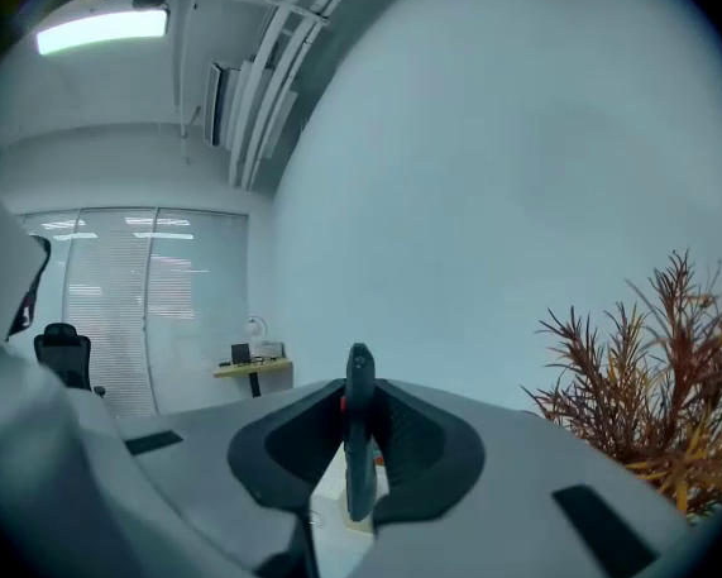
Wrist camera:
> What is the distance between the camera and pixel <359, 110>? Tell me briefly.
Looks like 678 mm.
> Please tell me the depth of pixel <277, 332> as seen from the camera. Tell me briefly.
Estimated at 1869 mm.
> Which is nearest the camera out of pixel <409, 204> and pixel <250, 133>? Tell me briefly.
Pixel <409, 204>, it seems.
